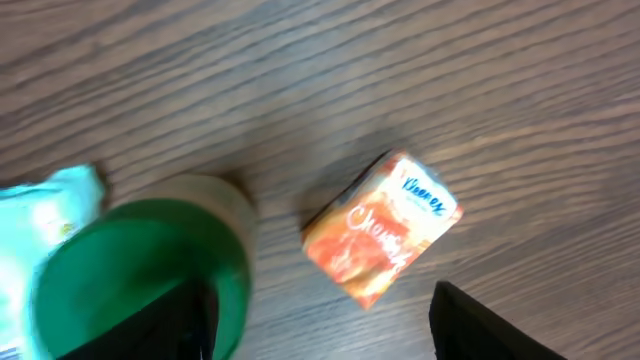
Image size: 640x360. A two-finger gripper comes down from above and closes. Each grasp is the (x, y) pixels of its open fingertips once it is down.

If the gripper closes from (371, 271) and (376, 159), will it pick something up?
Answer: No

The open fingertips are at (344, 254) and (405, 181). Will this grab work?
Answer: No

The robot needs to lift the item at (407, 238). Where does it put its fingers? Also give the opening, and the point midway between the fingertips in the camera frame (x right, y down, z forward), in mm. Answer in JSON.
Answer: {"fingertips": [[325, 276], [427, 161]], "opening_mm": 89, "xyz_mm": [32, 22, 188]}

